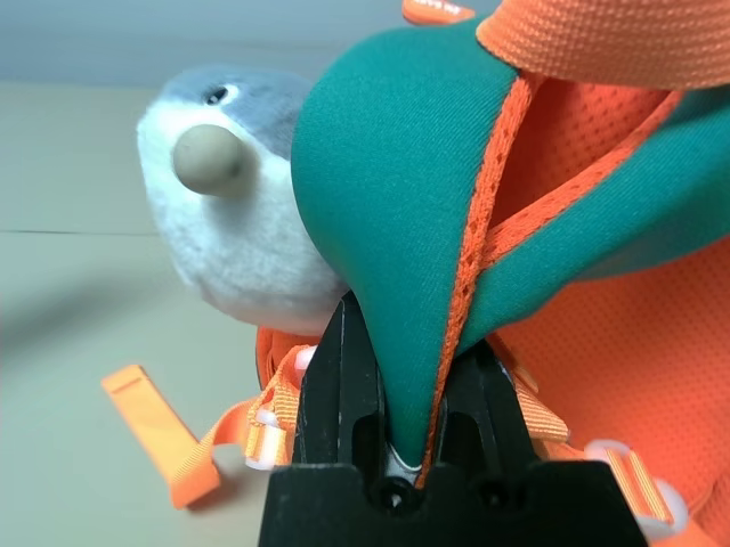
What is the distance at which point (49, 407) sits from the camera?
0.30 meters

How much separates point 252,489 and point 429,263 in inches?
9.35

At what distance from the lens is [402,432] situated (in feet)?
0.26

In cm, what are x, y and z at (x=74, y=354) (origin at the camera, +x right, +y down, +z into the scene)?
(-21.5, 6.1, 33.8)

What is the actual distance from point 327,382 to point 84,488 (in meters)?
0.25

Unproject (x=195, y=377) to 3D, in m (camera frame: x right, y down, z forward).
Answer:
(-0.118, 0.075, 0.325)

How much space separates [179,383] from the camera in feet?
1.05

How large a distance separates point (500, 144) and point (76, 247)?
19.77 inches

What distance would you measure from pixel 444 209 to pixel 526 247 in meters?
0.02

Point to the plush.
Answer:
(229, 217)

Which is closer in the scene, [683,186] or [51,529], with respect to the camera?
[683,186]

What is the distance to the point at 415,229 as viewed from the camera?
0.07 meters

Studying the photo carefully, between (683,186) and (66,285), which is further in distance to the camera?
(66,285)

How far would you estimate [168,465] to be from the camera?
26.5 centimetres

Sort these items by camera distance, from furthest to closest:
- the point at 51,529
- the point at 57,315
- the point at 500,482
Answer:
1. the point at 57,315
2. the point at 51,529
3. the point at 500,482

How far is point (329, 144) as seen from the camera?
3.04 inches

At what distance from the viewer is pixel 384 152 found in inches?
2.83

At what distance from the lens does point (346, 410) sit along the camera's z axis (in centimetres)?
7.5
